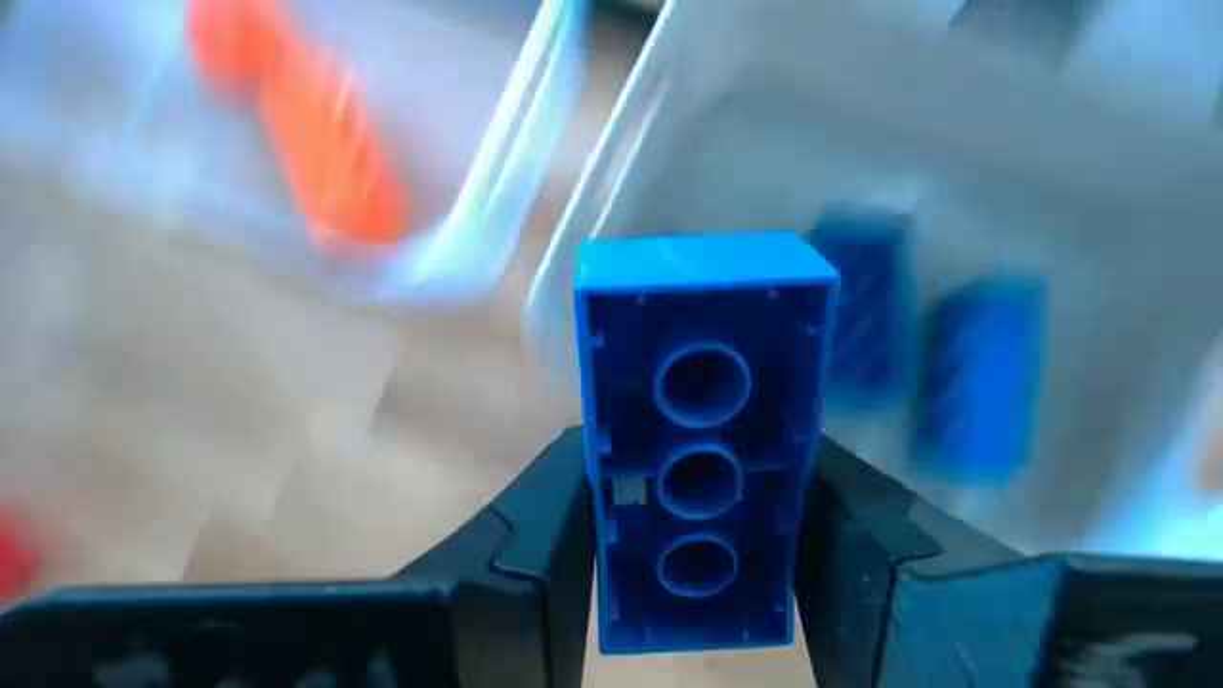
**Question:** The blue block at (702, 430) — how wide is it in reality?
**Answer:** 2.9 cm

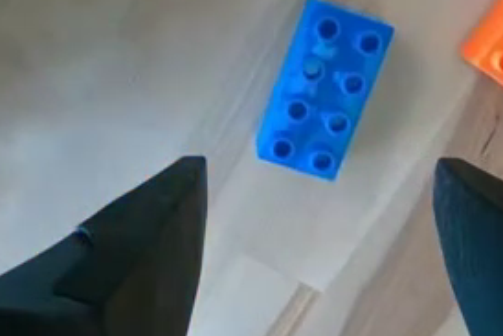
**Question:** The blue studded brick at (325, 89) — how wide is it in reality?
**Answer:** 3.3 cm

